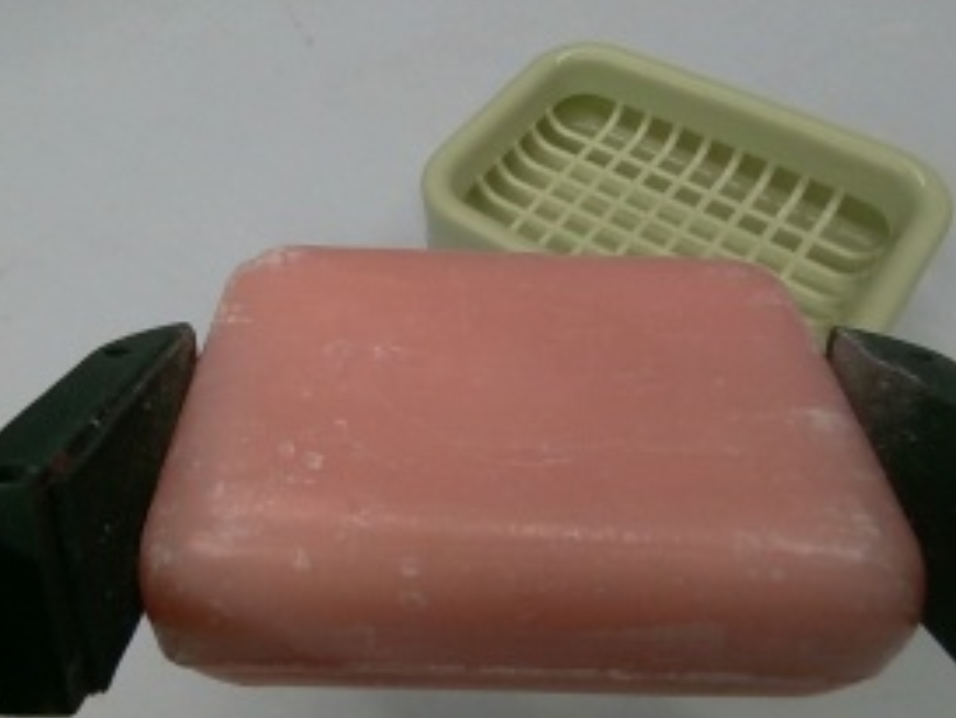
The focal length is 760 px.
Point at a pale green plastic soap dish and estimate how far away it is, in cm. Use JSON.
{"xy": [621, 159], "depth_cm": 22.7}
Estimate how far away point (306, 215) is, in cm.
25.1
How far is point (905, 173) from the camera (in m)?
0.192
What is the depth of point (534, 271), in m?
0.096
